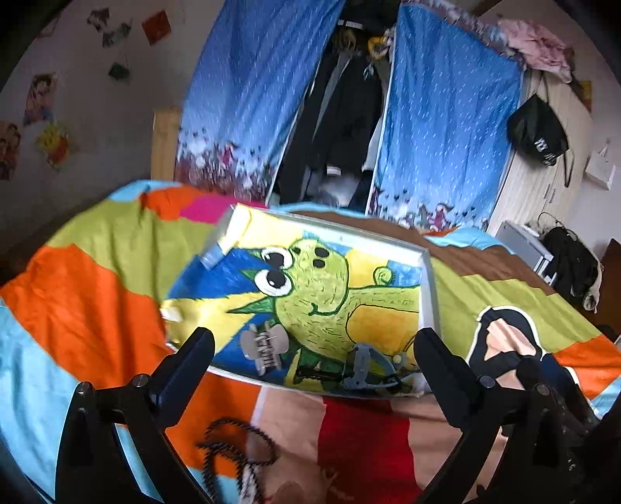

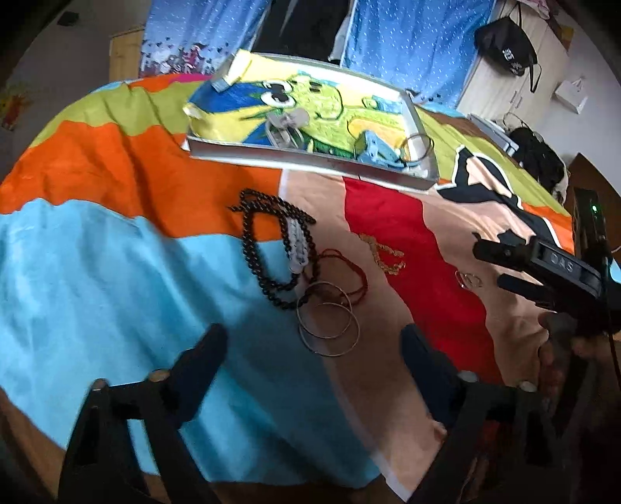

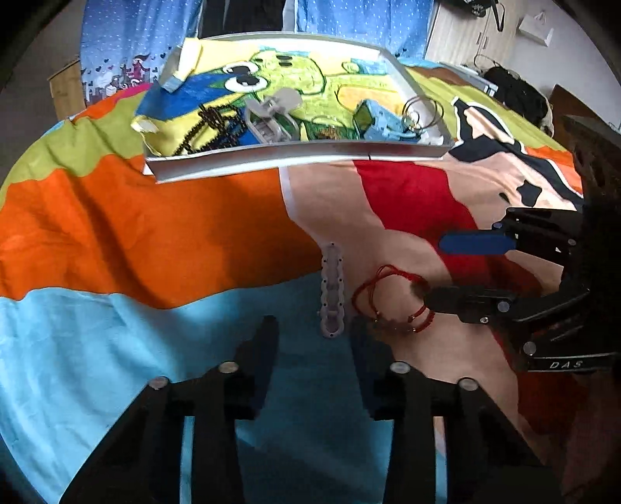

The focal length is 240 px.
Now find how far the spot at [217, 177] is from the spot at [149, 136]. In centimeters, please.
Around 8.2 centimeters, point to point.
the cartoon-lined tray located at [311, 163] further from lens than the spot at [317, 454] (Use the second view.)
yes
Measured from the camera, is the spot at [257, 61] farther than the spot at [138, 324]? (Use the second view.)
yes
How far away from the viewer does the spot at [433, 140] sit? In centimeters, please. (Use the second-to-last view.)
Maybe 37.8 centimeters.
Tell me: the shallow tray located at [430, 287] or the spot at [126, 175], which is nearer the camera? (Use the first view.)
The shallow tray located at [430, 287], by the look of it.
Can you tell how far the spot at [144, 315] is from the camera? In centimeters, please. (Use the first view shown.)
I'd estimate 27.1 centimeters.
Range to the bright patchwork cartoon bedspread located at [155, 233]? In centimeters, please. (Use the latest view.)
Roughly 14.7 centimeters.
